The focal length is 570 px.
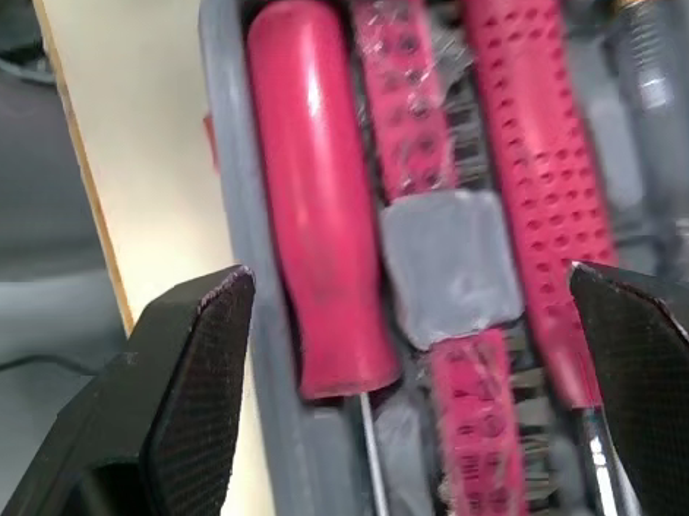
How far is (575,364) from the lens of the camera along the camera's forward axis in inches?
4.74

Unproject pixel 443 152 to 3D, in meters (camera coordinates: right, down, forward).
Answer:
(0.022, -0.023, 0.124)

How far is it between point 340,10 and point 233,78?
0.028 meters

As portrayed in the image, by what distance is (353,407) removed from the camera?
12.5 centimetres

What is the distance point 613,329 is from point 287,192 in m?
0.069

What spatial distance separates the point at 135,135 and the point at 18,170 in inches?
5.35

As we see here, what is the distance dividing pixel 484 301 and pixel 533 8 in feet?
0.213

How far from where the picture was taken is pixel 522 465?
12.5cm

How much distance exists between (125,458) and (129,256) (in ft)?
0.313

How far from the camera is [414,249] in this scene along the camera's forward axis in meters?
0.124

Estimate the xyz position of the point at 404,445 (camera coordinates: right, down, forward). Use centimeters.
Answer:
(1.3, 4.1, 12.8)

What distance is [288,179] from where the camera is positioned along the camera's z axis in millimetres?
122

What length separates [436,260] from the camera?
0.124 metres

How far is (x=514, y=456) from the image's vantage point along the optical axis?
0.405 feet

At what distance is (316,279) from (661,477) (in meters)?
0.072

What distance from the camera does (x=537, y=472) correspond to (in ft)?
0.413

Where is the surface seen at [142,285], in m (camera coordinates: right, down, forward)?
(-0.050, 0.007, 0.145)

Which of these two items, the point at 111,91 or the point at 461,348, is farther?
the point at 111,91

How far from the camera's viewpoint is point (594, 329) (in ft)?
0.329
